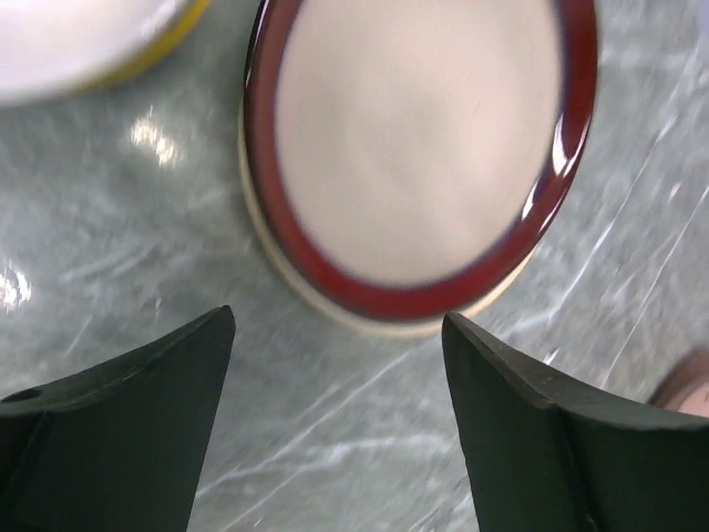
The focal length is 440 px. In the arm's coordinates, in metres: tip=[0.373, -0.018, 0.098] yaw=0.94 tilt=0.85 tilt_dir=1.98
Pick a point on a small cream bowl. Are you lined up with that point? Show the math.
Small cream bowl: pixel (78, 38)
Where the gripper would land if it went straight down: (259, 277)
Error right in the image ≈ -0.069 m
Error up in the image ≈ 0.072 m
Image right, in the arm's axes = (cos(yaw), sin(yaw)) = (cos(0.94), sin(0.94)) = (0.590, 0.808)
Image up, in the arm's axes = (-sin(yaw), cos(yaw)) = (-0.808, 0.590)
Move = error right × image right + error up × image up = -0.069 × (0.590, 0.808) + 0.072 × (-0.808, 0.590) = (-0.099, -0.013) m
Target = tip + move = (0.373, -0.018) + (-0.099, -0.013) = (0.274, -0.031) m
Distance to move = √((-0.099)² + (-0.013)²) = 0.100 m
Lined up (within 0.02 m)? 0.100 ≥ 0.02, so no
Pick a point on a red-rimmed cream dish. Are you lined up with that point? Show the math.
Red-rimmed cream dish: pixel (421, 155)
Where the gripper would land if it went straight down: (259, 277)
Error right in the image ≈ 0.083 m
Error up in the image ≈ 0.063 m
Image right, in the arm's axes = (cos(yaw), sin(yaw)) = (cos(0.94), sin(0.94)) = (0.590, 0.808)
Image up, in the arm's axes = (-sin(yaw), cos(yaw)) = (-0.808, 0.590)
Move = error right × image right + error up × image up = 0.083 × (0.590, 0.808) + 0.063 × (-0.808, 0.590) = (-0.002, 0.104) m
Target = tip + move = (0.373, -0.018) + (-0.002, 0.104) = (0.371, 0.086) m
Distance to move = √((-0.002)² + 0.104²) = 0.104 m
Lined up (within 0.02 m)? 0.104 ≥ 0.02, so no
